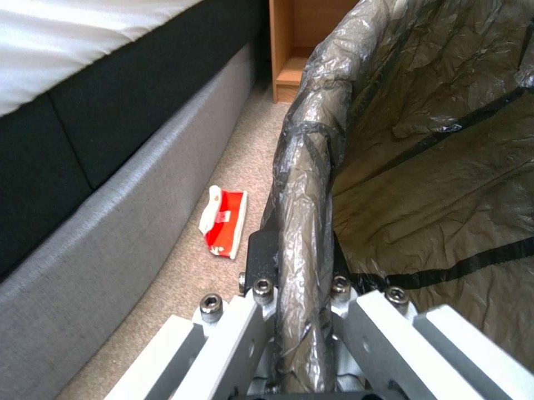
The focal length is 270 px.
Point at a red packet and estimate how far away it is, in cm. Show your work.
Pixel: (223, 214)
Endpoints: (200, 217), (242, 226)
Apparent size = sqrt((242 - 200)**2 + (226 - 217)**2) = 43 px
True size ~ 9.9 cm
Distance from the camera = focal length * true size / apparent size = 270 * 9.9 / 43 = 62.2 cm
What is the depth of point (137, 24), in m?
0.441
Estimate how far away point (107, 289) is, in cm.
45.5
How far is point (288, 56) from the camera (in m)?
1.098
